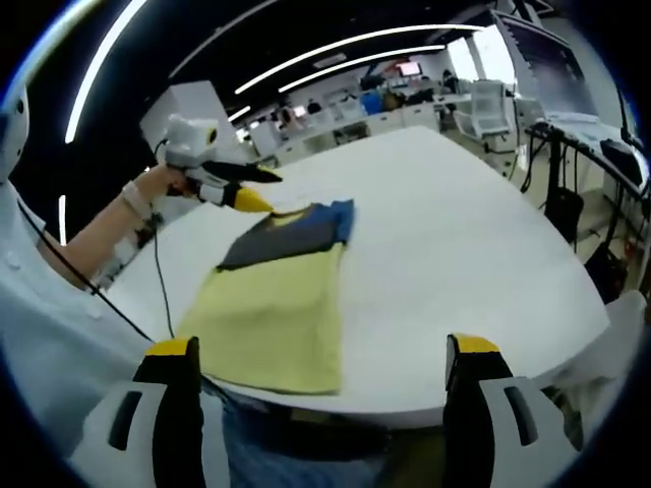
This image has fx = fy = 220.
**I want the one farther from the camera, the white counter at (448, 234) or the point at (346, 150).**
The point at (346, 150)

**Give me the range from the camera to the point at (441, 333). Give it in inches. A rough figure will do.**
7 inches

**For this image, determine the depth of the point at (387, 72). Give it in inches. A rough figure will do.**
163 inches

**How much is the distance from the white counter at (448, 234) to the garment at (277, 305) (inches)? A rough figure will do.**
11 inches

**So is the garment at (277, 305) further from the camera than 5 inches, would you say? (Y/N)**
Y

